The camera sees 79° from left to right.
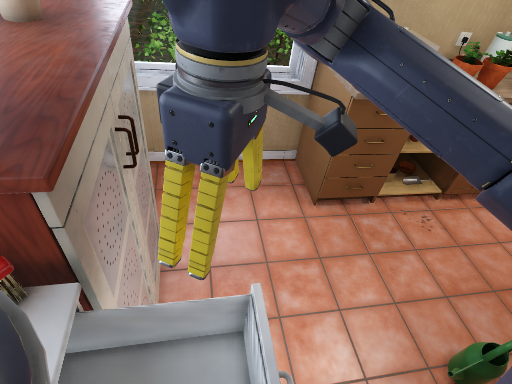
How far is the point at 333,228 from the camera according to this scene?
2041 millimetres

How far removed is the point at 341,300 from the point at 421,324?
16.51 inches

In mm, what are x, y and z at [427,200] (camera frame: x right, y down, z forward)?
(1301, 64, 2358)

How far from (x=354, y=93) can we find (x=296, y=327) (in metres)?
1.211

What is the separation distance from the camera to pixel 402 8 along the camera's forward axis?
6.163 ft

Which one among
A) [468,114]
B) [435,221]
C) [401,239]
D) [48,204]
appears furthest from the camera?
[435,221]

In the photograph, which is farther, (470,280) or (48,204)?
(470,280)

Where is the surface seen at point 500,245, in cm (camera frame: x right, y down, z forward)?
(164.9, 36.1, 209.6)

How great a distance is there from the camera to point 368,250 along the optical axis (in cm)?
194.0

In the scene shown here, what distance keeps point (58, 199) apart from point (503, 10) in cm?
269.9

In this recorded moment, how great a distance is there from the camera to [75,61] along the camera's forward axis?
598 mm

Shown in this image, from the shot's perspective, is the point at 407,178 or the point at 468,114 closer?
the point at 468,114

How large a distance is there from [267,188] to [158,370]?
1.756 metres

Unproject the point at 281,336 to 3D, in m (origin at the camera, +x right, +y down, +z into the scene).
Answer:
(0.122, 0.693, 1.491)

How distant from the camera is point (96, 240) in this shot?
2.031 ft

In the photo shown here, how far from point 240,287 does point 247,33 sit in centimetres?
159.5

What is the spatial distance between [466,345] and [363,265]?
1.992 ft

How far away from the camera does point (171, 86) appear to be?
23.4 centimetres

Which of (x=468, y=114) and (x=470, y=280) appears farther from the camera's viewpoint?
(x=470, y=280)

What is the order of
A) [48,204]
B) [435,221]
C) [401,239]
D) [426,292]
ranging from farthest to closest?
[435,221], [401,239], [426,292], [48,204]

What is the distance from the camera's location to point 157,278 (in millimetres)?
1523

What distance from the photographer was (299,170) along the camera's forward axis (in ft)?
8.017

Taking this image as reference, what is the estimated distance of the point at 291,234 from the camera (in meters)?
1.963
